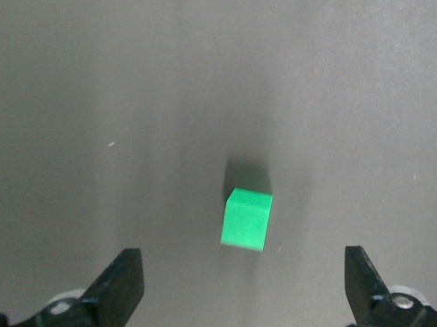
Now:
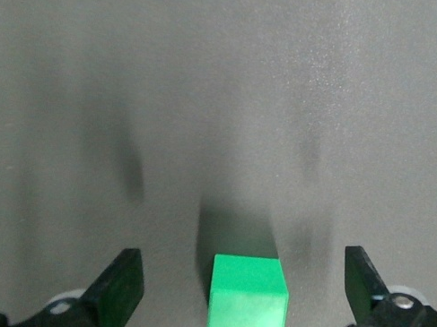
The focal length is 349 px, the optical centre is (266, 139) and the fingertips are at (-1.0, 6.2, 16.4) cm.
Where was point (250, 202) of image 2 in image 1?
[257, 158]
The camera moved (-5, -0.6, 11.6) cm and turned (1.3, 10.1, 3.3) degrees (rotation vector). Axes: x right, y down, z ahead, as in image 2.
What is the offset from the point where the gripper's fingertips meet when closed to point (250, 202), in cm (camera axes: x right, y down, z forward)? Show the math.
In image 1: (257, 158)
Lens distortion: small
Without the rotation = (257, 158) rotated by (-1.3, -10.1, -3.3) degrees = (196, 169)
Shift in x = 196 − 250 = -54 px
Pixels from centre = 196 − 266 = -70 px
Depth = (focal length × move right − pixels from centre × move ahead) ÷ shift = (349 × (-5) − (-70) × 11.6) ÷ (-54) = (-1745 − (-812)) ÷ (-54) = -933 ÷ (-54) = 17.3 cm
Right of the camera = (x − centre x) × depth ÷ focal length = (250 − 266) × 17.3 ÷ 349 = -0.8 cm
Down from the camera = (y − centre y) × depth ÷ focal length = (202 − 139) × 17.3 ÷ 349 = 3.1 cm
Offset = (right, down, depth) − fingertips = (-0.8, 3.1, 17.3) − (-1.0, 6.2, 16.4) = (0.2, -3.1, 0.9) cm
If I closed now, would that point be between the fingertips? no
